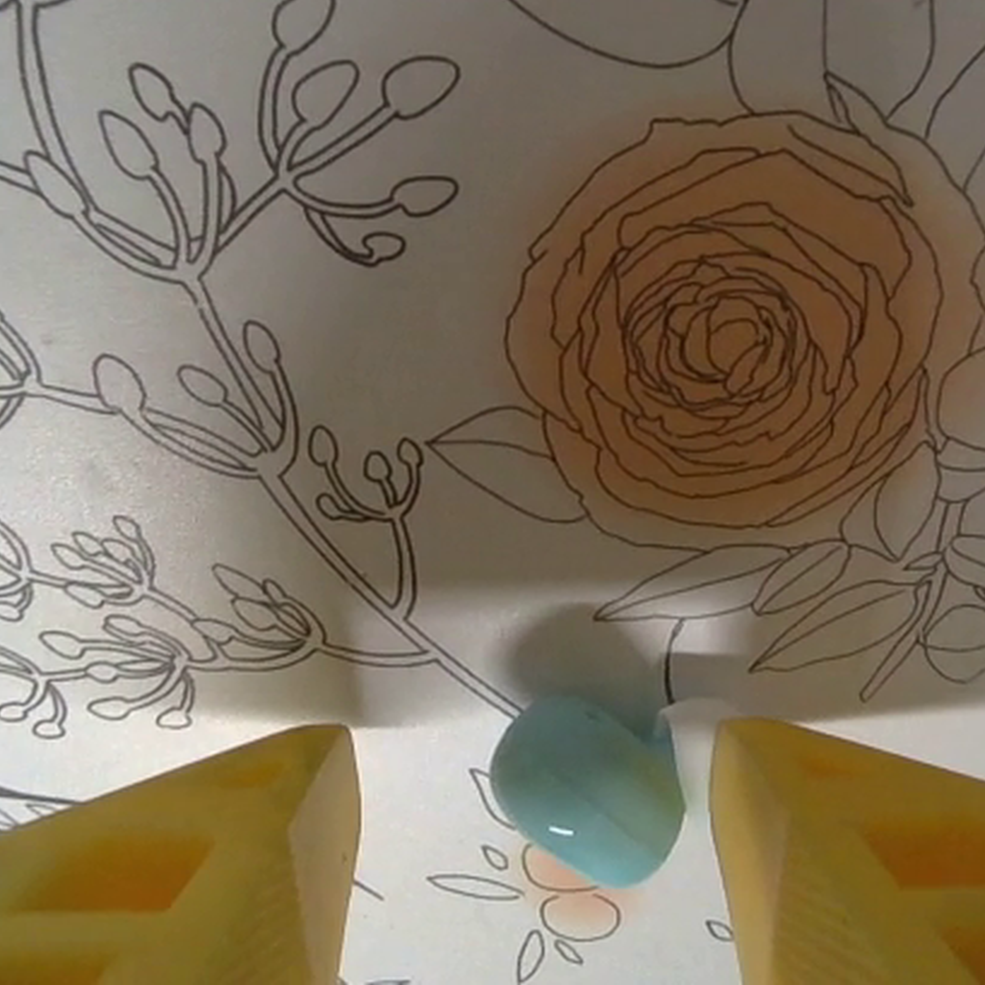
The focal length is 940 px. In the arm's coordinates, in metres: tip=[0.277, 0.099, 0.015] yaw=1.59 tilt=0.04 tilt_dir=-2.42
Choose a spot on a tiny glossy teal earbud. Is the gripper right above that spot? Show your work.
Tiny glossy teal earbud: at (586, 786)
Going straight down, the gripper lands at: (536, 764)
Gap right in the image ≈ 0.004 m
Gap up in the image ≈ 0.004 m
Image right, in the arm's axes = (cos(yaw), sin(yaw)) = (cos(1.59), sin(1.59)) = (-0.019, 1.000)
Image up, in the arm's axes = (-sin(yaw), cos(yaw)) = (-1.000, -0.019)
Move = gap right * image right + gap up * image up = 0.004 * (-0.019, 1.000) + 0.004 * (-1.000, -0.019) = (-0.004, 0.004) m
Goal = tip + move = (0.277, 0.099) + (-0.004, 0.004) = (0.273, 0.103) m
Length of the move = sqrt((-0.004)^2 + 0.004^2) = 0.006 m
Lined up (within 0.02 m)? 0.006 < 0.02, so yes
